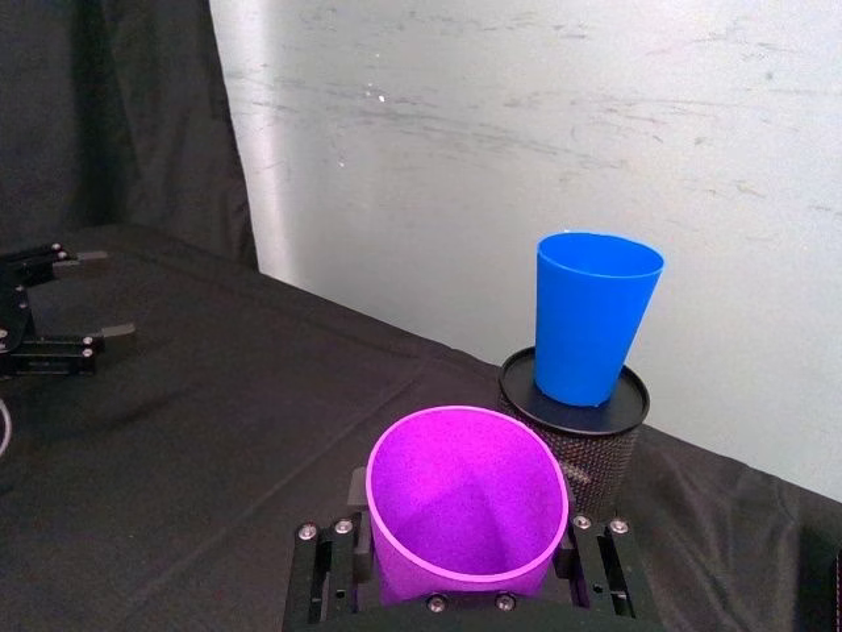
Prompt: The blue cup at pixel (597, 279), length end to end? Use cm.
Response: 9.5 centimetres

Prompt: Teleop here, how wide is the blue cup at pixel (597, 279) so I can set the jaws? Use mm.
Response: 50 millimetres

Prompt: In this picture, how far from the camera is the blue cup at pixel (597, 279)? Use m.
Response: 0.238 metres

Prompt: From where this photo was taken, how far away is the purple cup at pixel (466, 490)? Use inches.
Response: 6.4 inches

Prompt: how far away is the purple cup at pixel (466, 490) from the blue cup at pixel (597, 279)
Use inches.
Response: 4.9 inches

